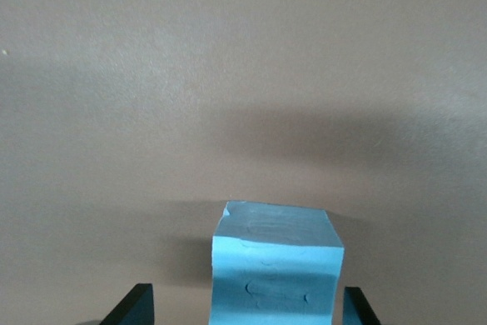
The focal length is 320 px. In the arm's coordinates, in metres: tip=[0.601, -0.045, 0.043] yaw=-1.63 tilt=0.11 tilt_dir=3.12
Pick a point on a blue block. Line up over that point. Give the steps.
Blue block: at (275, 285)
Where the gripper would land: (248, 305)
Gap right in the picture ≈ 0.014 m
Gap up in the picture ≈ 0.016 m
Picture right, in the arm's axes = (cos(yaw), sin(yaw)) = (cos(-1.63), sin(-1.63)) = (-0.059, -0.998)
Picture up, in the arm's axes = (-sin(yaw), cos(yaw)) = (0.998, -0.059)
Move = gap right · picture right + gap up · picture up = 0.014 · (-0.059, -0.998) + 0.016 · (0.998, -0.059) = (0.015, -0.015) m
New position = tip + move = (0.601, -0.045) + (0.015, -0.015) = (0.616, -0.060) m
Distance to move = √(0.015² + (-0.015)²) = 0.021 m
Lined up before moving (within 0.02 m)? 0.021 ≥ 0.02, so no
